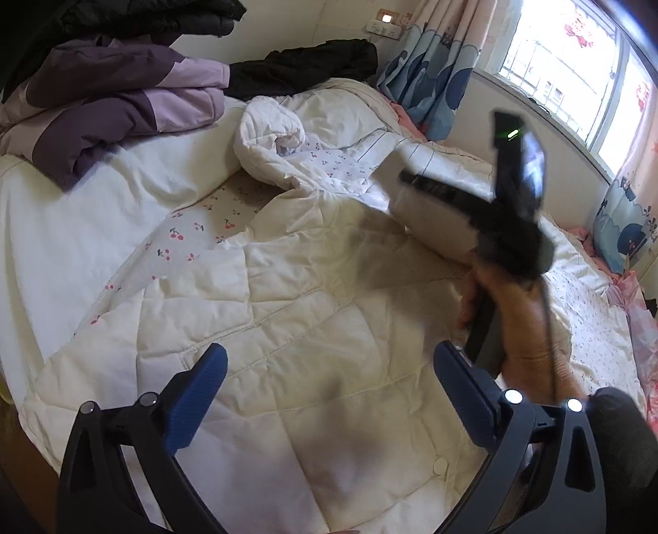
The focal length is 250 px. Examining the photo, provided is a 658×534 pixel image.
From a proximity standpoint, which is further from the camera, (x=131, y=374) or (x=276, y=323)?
(x=276, y=323)

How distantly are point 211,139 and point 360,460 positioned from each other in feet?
1.351

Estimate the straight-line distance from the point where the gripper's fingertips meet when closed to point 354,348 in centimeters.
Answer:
7.1

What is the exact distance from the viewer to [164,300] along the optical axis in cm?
16.1

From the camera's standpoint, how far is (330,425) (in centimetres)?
14.2

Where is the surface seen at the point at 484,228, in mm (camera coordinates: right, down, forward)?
(106, -33, 149)

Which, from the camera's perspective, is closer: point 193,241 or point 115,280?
point 115,280

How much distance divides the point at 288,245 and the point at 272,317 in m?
0.087

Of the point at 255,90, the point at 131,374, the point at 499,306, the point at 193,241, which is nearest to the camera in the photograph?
the point at 131,374

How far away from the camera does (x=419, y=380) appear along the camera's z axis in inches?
7.46

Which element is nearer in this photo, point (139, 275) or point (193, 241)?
point (139, 275)

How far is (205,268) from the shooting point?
0.195 meters

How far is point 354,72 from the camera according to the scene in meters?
0.678

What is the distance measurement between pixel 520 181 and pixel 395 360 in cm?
17.2

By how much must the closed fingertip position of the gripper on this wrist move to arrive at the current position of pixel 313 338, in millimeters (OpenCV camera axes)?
(-12, 14, 61)

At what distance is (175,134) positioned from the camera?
262mm

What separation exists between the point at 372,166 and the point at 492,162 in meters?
0.674

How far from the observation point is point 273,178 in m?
0.275

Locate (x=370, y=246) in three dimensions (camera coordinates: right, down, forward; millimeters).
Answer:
(47, -34, 286)

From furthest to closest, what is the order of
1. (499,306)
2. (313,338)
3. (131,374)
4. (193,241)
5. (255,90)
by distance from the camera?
1. (255,90)
2. (193,241)
3. (313,338)
4. (499,306)
5. (131,374)

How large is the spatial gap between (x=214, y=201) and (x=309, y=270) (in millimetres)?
166

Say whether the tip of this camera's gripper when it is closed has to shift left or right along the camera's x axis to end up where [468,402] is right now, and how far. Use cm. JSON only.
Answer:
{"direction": "right", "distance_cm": 5.1}

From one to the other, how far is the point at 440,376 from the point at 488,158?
43.25 inches

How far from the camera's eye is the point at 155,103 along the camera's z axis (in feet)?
0.652

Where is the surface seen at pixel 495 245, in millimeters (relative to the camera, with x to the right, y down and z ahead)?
(115, -21, 148)

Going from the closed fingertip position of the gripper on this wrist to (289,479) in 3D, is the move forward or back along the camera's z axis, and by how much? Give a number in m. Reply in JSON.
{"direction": "back", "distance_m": 0.021}

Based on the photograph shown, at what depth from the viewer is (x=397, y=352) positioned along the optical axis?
0.206 meters
